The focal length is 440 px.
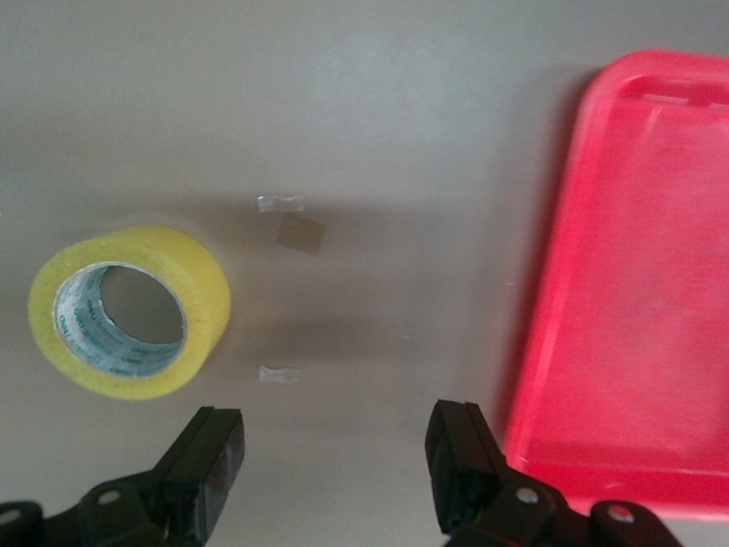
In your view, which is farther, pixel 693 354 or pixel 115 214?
pixel 693 354

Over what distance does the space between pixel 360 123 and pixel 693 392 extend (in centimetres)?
33.4

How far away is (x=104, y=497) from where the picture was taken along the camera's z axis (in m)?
0.100

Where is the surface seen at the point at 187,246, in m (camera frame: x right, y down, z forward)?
(-0.118, -0.019, 0.288)

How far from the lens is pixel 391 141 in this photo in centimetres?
29.2

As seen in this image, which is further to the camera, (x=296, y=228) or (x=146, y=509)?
(x=296, y=228)

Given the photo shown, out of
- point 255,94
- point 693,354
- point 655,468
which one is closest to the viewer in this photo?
point 255,94

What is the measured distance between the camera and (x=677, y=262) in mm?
319

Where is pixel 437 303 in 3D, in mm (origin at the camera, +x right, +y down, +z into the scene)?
(52, 21, 323)

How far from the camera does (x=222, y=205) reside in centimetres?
30.0

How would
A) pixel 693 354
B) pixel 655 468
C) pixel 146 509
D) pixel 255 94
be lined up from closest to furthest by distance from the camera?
1. pixel 146 509
2. pixel 255 94
3. pixel 693 354
4. pixel 655 468

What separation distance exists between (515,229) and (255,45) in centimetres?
21.0

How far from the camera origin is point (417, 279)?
31.8 cm

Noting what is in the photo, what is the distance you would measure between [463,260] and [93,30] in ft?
0.912

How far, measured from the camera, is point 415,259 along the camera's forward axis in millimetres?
314

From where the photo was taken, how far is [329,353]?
0.333 m

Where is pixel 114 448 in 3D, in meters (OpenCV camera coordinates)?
(-0.202, 0.138, 0.349)

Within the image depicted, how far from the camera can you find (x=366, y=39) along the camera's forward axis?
0.900ft

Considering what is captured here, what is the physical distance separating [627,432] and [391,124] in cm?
30.9

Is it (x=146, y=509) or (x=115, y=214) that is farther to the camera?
(x=115, y=214)

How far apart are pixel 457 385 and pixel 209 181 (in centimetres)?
23.5

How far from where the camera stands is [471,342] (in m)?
0.332

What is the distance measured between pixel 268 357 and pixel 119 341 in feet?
0.342
